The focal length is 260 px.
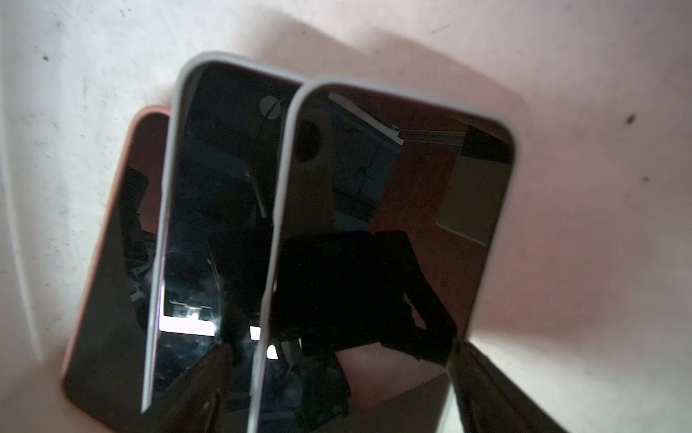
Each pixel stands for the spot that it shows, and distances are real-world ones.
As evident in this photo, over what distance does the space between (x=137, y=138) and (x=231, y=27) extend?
0.058m

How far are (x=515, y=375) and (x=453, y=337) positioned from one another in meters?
0.032

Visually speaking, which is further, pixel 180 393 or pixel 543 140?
pixel 543 140

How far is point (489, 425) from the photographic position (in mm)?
83

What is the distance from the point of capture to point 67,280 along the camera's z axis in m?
0.137

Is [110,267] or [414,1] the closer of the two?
[414,1]

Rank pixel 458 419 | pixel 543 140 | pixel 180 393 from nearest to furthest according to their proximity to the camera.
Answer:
pixel 180 393 < pixel 543 140 < pixel 458 419

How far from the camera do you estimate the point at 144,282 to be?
4.43 inches

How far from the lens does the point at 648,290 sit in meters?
0.097

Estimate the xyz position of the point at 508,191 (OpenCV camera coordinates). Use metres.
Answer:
(0.057, -0.008, 0.095)

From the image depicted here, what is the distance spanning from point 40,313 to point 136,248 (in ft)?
0.280

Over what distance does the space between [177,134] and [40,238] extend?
11.5 centimetres

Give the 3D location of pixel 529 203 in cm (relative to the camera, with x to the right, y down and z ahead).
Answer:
(6.6, -0.4, 9.8)

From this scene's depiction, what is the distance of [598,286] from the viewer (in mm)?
99

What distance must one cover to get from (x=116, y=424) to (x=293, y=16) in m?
0.195

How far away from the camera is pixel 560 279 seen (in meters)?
0.101

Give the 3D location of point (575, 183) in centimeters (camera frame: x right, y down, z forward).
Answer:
(8.0, -1.1, 9.4)

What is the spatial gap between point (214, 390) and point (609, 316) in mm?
144

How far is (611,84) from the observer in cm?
8.7

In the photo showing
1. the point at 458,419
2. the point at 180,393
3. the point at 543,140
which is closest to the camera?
the point at 180,393

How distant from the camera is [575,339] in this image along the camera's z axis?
104 mm

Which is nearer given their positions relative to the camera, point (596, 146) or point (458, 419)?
point (596, 146)

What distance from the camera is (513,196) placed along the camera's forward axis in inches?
3.84
